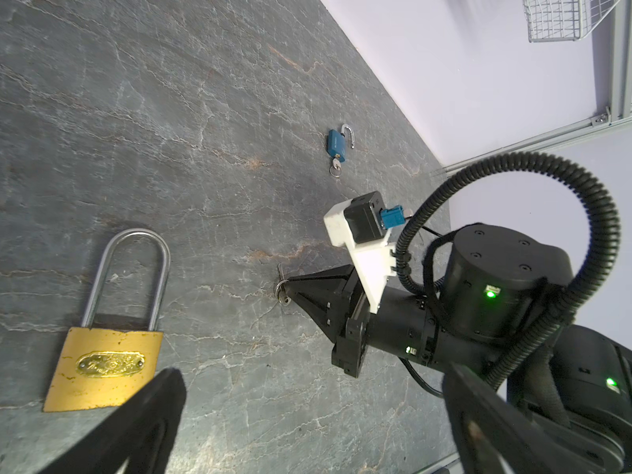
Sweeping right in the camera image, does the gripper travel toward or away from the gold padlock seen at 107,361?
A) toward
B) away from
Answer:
B)
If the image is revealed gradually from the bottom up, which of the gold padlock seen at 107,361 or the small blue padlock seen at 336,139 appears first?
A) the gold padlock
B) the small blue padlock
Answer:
A)
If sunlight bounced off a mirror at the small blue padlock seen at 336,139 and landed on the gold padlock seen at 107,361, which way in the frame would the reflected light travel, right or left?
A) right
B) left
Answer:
B)
